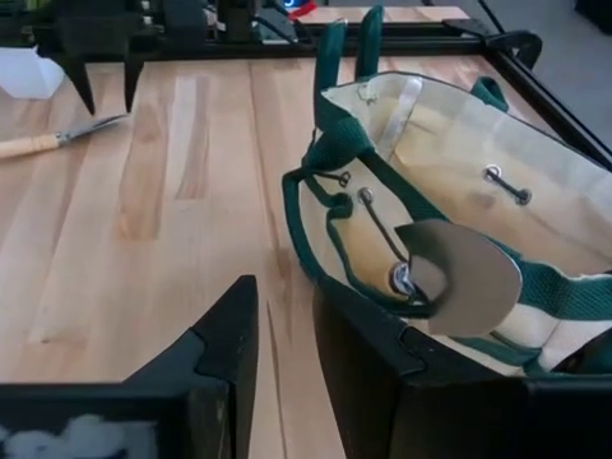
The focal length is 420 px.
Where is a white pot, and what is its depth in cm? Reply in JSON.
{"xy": [28, 74], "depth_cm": 47.5}
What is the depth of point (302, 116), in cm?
48.9
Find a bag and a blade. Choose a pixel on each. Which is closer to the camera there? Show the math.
Bag: pixel (418, 139), depth ≈ 29.2 cm
Blade: pixel (467, 274), depth ≈ 17.2 cm
Comparison: 17.2 < 29.2
Closer to the camera: blade
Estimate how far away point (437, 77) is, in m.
0.559
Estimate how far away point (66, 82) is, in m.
0.532
